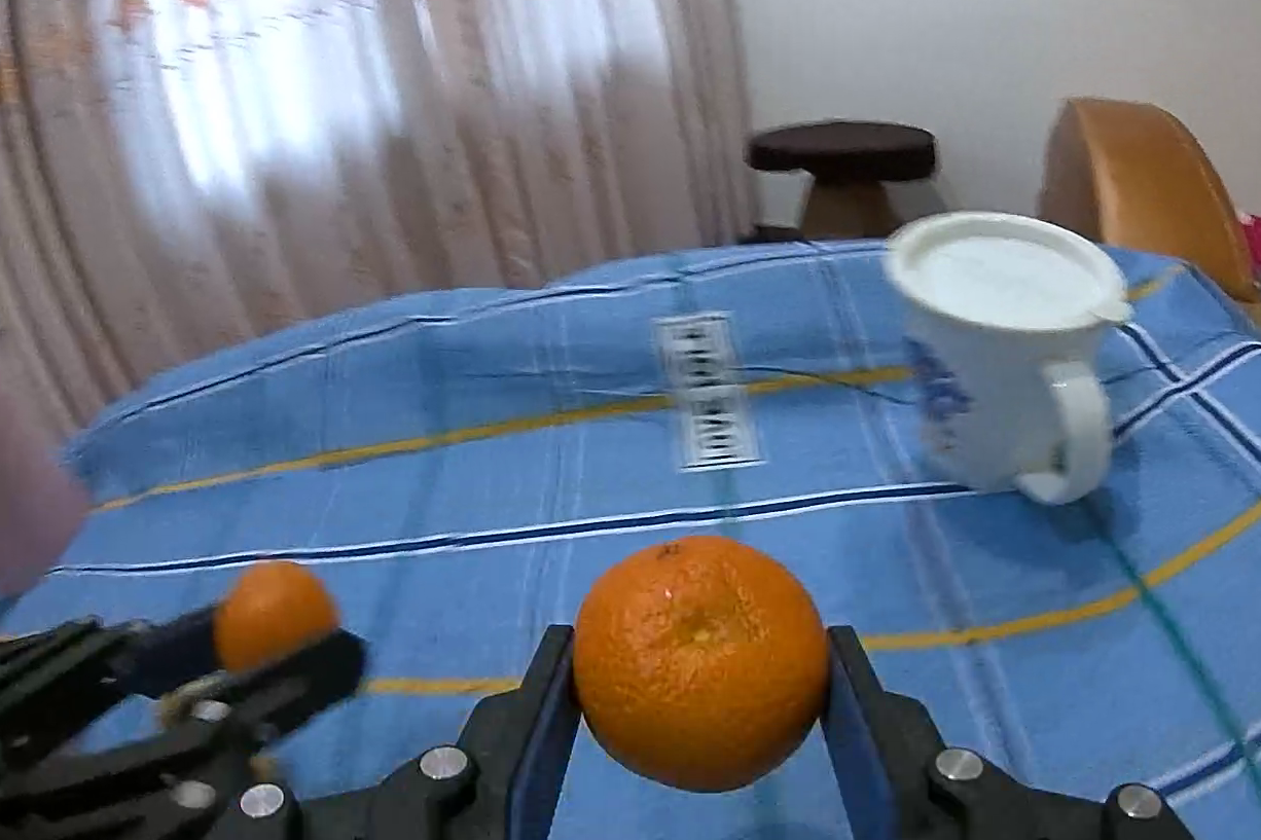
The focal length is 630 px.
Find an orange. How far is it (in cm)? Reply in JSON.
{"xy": [701, 668], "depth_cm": 9.3}
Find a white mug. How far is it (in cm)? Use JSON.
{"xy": [1010, 301], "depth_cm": 21.0}
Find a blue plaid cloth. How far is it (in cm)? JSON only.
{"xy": [462, 454], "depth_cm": 33.4}
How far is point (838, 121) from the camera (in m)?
1.994
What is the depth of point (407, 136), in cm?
115.1
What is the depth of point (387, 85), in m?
1.068
